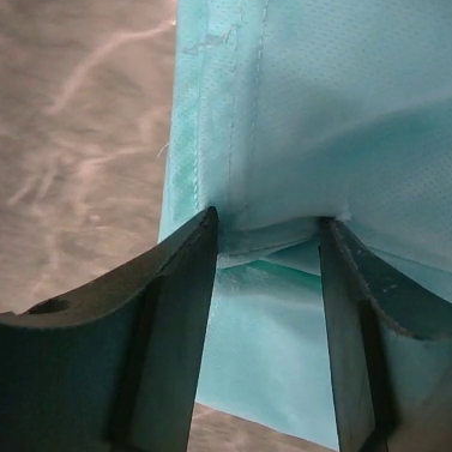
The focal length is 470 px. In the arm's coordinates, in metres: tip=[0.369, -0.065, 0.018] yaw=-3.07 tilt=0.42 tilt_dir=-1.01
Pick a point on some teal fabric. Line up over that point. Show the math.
Teal fabric: at (425, 61)
Going straight down, the gripper lands at: (269, 218)
Error right in the image ≈ 0.041 m
Error up in the image ≈ 0.053 m
Image right, in the arm's axes = (cos(yaw), sin(yaw)) = (cos(-3.07), sin(-3.07)) = (-0.997, -0.072)
Image up, in the arm's axes = (-sin(yaw), cos(yaw)) = (0.072, -0.997)
Move = error right × image right + error up × image up = 0.041 × (-0.997, -0.072) + 0.053 × (0.072, -0.997) = (-0.037, -0.056) m
New position = tip + move = (0.369, -0.065) + (-0.037, -0.056) = (0.332, -0.121) m
Length of the move = √((-0.037)² + (-0.056)²) = 0.067 m
Already lined up (within 0.02 m)? 0.067 ≥ 0.02, so no
